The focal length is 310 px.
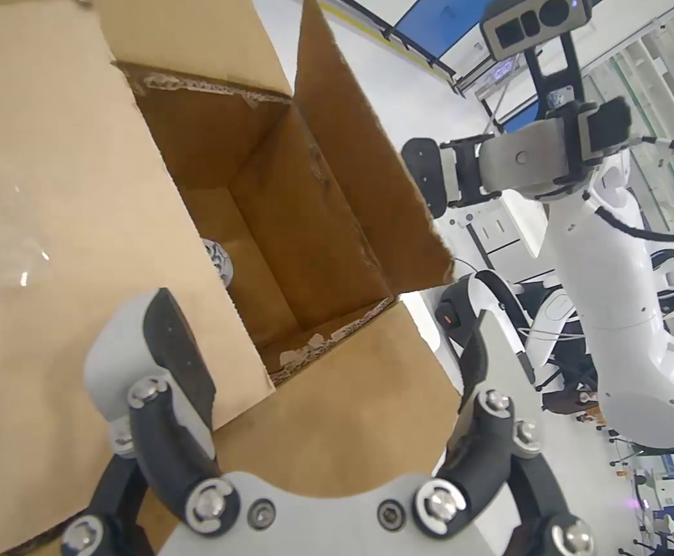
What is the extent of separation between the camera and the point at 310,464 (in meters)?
0.17

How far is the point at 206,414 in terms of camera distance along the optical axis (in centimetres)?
9.1

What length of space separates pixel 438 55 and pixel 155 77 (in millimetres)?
4867

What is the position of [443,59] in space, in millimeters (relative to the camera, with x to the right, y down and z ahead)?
(1415, -2928, 4220)

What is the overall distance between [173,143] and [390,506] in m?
0.34

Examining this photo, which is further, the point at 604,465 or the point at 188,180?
the point at 604,465

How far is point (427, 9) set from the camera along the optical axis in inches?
128.06

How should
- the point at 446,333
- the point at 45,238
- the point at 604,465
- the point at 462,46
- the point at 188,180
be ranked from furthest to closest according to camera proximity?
the point at 462,46 → the point at 604,465 → the point at 446,333 → the point at 188,180 → the point at 45,238

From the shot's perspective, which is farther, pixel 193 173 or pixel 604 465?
pixel 604 465

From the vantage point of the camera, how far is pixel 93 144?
0.16 m

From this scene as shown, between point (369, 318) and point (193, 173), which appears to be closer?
point (369, 318)

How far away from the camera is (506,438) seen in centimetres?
7.2

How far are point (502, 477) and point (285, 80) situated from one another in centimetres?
36.4

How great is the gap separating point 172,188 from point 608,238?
0.38 metres

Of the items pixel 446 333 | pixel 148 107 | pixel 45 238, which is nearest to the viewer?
pixel 45 238

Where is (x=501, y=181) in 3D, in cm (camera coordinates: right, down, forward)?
(12.1, -7.1, 23.2)

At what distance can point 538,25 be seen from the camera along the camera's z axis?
0.680 ft

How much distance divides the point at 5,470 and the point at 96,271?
0.09 meters

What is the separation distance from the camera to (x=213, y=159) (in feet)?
1.14

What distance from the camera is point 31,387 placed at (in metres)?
0.11

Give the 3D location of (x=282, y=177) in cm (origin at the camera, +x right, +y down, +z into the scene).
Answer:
(-6.3, -11.6, 35.9)

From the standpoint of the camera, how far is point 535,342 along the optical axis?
171.6 cm

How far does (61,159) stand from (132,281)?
0.07 m
